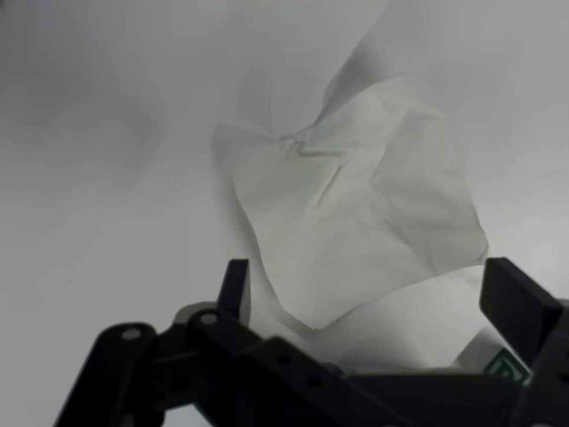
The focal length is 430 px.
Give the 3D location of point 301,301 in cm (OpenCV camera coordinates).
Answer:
(1.0, 5.2, 25.5)

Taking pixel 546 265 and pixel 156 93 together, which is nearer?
pixel 156 93

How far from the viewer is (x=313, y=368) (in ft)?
0.28

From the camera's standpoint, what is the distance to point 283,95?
230 millimetres

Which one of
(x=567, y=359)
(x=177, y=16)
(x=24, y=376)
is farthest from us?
(x=24, y=376)

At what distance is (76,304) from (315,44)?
20.0 centimetres

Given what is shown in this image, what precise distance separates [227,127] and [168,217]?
61mm

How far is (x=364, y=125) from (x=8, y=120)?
18.7 centimetres

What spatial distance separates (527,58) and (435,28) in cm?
5.2

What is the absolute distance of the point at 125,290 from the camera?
0.839 feet

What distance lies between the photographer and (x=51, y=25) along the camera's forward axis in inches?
8.58

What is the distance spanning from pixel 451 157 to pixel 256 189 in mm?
100

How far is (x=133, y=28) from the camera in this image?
21.9 centimetres

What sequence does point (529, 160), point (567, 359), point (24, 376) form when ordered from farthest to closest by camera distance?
point (24, 376)
point (529, 160)
point (567, 359)

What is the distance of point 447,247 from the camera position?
250 millimetres

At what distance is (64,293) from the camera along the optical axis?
0.26 meters

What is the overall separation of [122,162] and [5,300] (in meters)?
0.11

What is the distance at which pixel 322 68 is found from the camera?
227 millimetres

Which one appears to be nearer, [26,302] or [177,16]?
[177,16]

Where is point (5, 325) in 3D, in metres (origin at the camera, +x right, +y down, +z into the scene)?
(-0.166, 0.067, 0.259)

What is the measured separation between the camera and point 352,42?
0.22 metres

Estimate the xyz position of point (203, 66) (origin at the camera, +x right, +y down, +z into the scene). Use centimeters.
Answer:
(-4.2, -7.6, 22.5)

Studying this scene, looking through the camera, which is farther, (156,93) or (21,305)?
(21,305)
